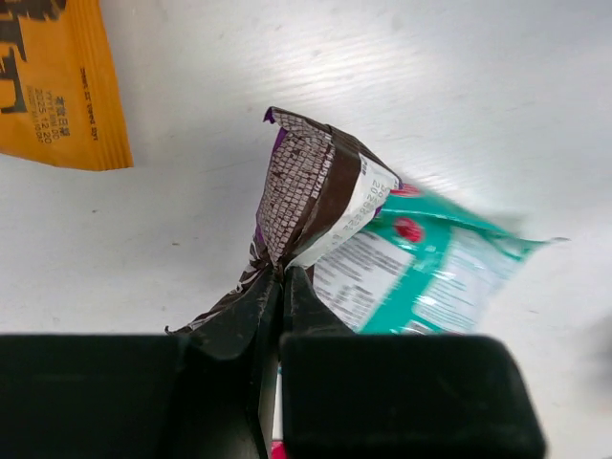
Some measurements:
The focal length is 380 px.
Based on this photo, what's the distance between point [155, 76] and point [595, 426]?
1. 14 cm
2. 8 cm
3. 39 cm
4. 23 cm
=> 3
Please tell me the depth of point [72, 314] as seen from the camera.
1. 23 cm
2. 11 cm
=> 1
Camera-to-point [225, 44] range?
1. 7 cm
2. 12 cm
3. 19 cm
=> 3
